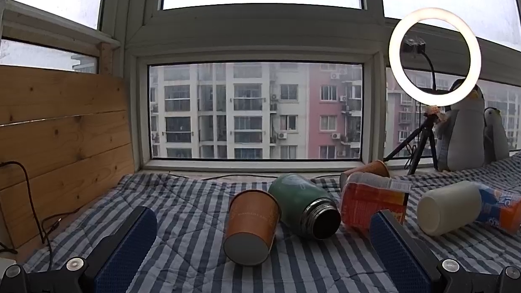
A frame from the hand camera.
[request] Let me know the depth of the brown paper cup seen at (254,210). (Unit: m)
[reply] roughly 0.307 m
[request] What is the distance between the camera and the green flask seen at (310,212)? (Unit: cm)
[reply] roughly 32.6 cm
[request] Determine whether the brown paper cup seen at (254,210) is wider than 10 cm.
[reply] no
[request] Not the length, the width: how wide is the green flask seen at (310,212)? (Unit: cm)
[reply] roughly 7.1 cm
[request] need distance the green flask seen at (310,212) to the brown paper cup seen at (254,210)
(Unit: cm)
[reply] roughly 7.6 cm
